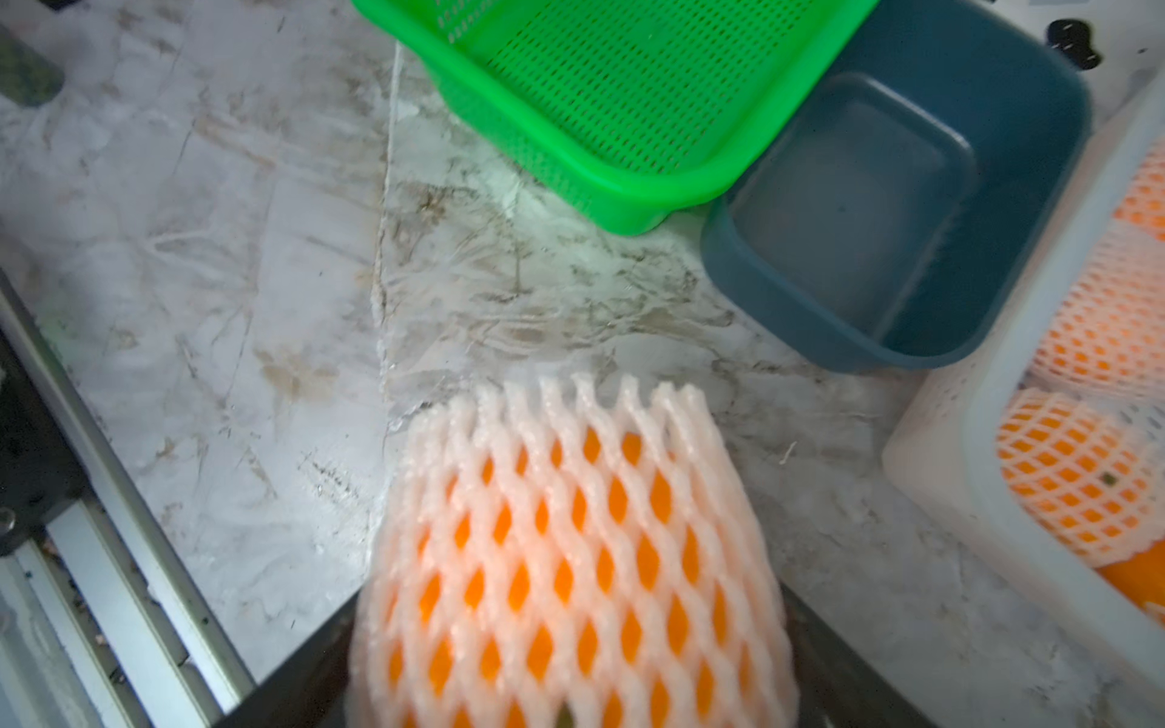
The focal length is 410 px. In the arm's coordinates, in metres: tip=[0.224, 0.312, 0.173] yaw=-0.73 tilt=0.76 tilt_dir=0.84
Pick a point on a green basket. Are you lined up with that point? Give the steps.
Green basket: at (637, 99)
Going straight down, the gripper lands at: (576, 594)
Gap right in the picture ≈ 0.045 m
Gap up in the picture ≈ 0.295 m
Picture right, in the arm's axes = (cos(yaw), sin(yaw)) = (cos(-0.73), sin(-0.73)) = (0.745, -0.667)
Picture up, in the arm's axes = (-sin(yaw), cos(yaw)) = (0.667, 0.745)
Move = gap right × picture right + gap up × picture up = 0.045 × (0.745, -0.667) + 0.295 × (0.667, 0.745) = (0.230, 0.190) m
Target = tip + move = (0.224, 0.312) + (0.230, 0.190) = (0.454, 0.502) m
Distance to move = √(0.230² + 0.190²) = 0.298 m
Lined up (within 0.02 m)? 0.298 ≥ 0.02, so no
